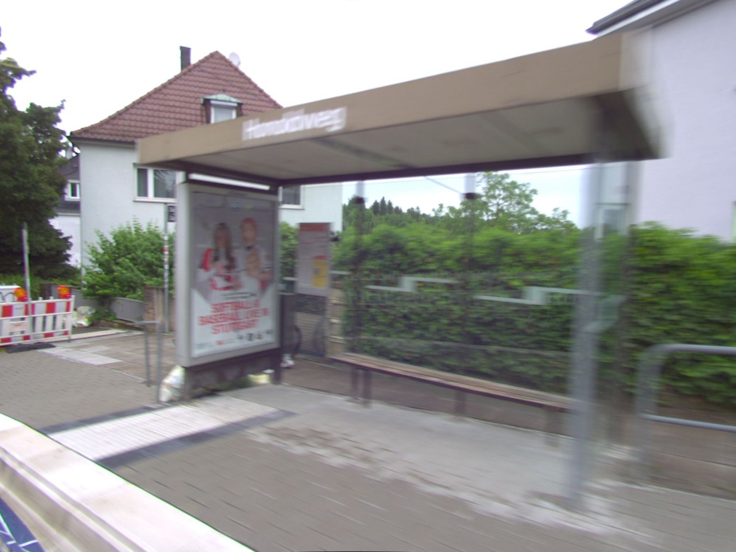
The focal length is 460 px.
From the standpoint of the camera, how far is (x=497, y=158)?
406 cm

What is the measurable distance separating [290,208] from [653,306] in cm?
427

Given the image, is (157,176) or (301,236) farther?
(157,176)

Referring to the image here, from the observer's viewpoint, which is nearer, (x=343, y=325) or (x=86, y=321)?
(x=343, y=325)

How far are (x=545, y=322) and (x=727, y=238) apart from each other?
6.63 feet

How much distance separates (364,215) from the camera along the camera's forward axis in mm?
5038

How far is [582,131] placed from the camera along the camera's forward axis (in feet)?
10.7

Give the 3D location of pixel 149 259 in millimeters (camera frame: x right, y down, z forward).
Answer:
(-5794, -423, 12013)

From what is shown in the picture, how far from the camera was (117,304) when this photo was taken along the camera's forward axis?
13046 millimetres

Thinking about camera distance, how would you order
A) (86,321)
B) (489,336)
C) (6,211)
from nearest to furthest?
(489,336) < (86,321) < (6,211)

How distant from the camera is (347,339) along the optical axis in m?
7.69

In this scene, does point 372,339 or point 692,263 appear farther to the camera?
point 372,339

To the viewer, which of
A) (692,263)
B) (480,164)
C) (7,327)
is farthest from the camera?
(7,327)

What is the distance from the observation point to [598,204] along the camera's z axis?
238cm

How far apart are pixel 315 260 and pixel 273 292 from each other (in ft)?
2.39

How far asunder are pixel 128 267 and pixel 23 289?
26.9 feet

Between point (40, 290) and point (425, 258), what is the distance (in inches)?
665

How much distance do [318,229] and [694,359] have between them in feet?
14.1

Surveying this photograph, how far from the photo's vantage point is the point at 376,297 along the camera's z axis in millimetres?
7183

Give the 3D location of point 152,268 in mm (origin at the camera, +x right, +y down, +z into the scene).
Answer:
(-5793, -201, 12194)

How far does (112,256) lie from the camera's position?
547 inches

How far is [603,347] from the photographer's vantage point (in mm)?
5523

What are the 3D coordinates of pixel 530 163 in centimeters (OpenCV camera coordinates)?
(141, -95, 402)
